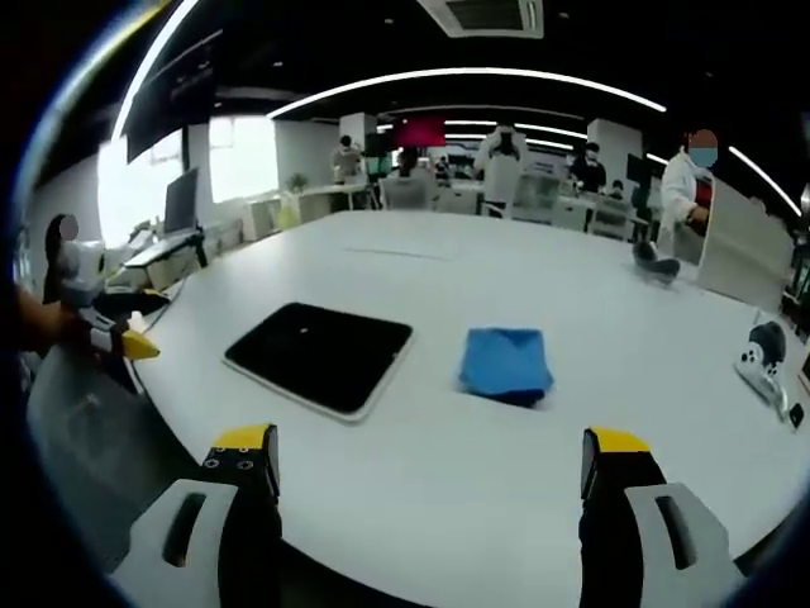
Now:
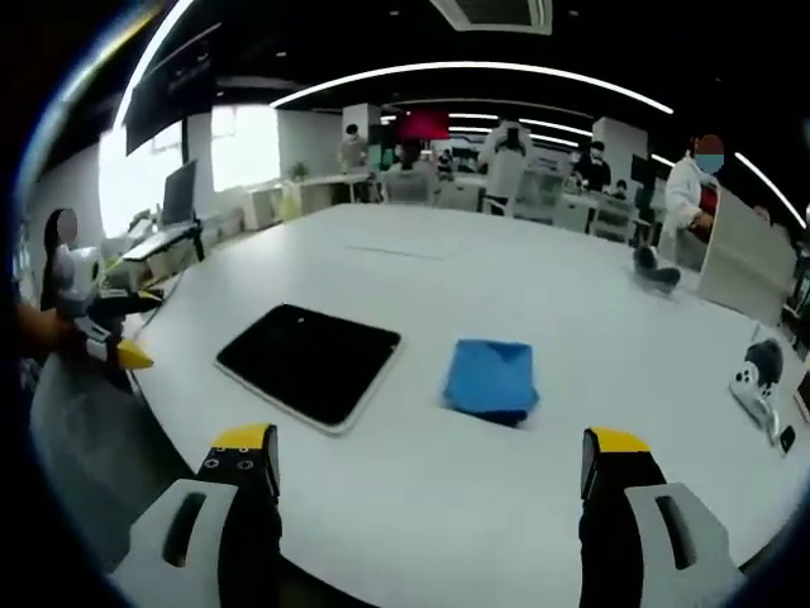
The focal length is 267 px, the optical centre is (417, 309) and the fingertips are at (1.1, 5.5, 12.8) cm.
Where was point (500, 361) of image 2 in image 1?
[512, 347]
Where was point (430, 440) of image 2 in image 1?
[448, 423]
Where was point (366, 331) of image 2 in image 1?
[378, 324]
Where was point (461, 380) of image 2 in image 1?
[475, 366]
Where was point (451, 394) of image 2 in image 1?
[467, 378]
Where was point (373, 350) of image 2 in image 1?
[386, 342]
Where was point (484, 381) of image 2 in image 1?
[498, 366]
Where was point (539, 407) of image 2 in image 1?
[554, 389]
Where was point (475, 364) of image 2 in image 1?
[488, 350]
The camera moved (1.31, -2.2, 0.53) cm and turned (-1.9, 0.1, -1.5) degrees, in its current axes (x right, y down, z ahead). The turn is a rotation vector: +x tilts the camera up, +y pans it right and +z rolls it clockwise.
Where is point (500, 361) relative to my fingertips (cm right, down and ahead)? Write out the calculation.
In image 1: (512, 347)
Lens distortion: small
Without the rotation = (512, 347) rotated by (1.9, -0.1, 1.5) degrees = (510, 340)
Shift in y = 340 - 361 = -21 px
Pixels from centre = 340 - 309 = 31 px
Depth = (focal length * move down - pixels from centre * move ahead) / shift = (267 * (-2.2) - 31 * 0.53) / (-21) = (-587.4 - 16.43) / (-21) = -603.83 / (-21) = 28.8 cm
Right of the camera: about 9.3 cm
Down from the camera: about 5.8 cm
From the fingertips = (right, down, depth) - fingertips = (9.3, 5.8, 28.8) - (1.1, 5.5, 12.8) = (8.2, 0.3, 16.0) cm
Would closing now pinch that exact spot? no
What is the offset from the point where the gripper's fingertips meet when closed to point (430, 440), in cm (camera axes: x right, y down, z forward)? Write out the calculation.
In image 1: (448, 423)
Lens distortion: too large to triangulate
Depth: about 22.6 cm
Right of the camera: about 1.2 cm
Down from the camera: about 12.0 cm
From the fingertips = (right, down, depth) - fingertips = (1.2, 12.0, 22.6) - (1.1, 5.5, 12.8) = (0.1, 6.5, 9.8) cm
Would closing now pinch that exact spot? no
